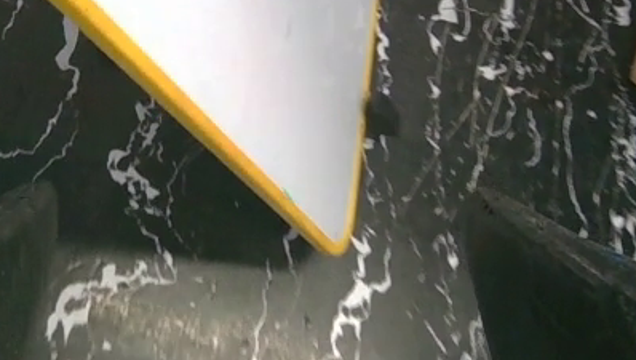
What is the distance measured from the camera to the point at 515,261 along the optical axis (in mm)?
124

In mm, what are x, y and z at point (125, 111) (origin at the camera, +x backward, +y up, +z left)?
(-346, 35, 99)

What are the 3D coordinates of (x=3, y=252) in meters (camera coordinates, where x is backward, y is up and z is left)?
(-0.119, -0.013, 0.055)

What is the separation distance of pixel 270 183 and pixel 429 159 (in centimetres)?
17.2

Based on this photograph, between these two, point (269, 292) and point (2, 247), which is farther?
point (269, 292)

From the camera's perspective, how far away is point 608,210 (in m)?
0.457

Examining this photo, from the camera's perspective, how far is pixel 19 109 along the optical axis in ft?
1.064

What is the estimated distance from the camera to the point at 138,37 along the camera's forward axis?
182mm

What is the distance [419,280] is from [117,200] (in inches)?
6.59

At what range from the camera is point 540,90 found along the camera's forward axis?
466 millimetres

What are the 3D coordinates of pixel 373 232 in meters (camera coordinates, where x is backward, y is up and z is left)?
(-0.383, -0.028, -0.029)

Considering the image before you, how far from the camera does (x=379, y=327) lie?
369 millimetres

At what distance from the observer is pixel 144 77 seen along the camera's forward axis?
0.611 feet

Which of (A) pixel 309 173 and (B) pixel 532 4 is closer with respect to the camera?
(A) pixel 309 173

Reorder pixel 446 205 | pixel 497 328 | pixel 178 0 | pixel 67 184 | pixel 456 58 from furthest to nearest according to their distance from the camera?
pixel 456 58, pixel 446 205, pixel 67 184, pixel 178 0, pixel 497 328

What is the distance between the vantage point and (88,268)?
1.042 feet

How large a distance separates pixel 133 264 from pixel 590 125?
0.317 m

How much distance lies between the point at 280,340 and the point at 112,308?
8.3cm

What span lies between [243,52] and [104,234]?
5.20 inches

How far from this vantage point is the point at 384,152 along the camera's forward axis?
15.80 inches

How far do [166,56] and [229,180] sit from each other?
0.550ft

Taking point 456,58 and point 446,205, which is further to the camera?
point 456,58

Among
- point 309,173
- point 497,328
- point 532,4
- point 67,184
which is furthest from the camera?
point 532,4
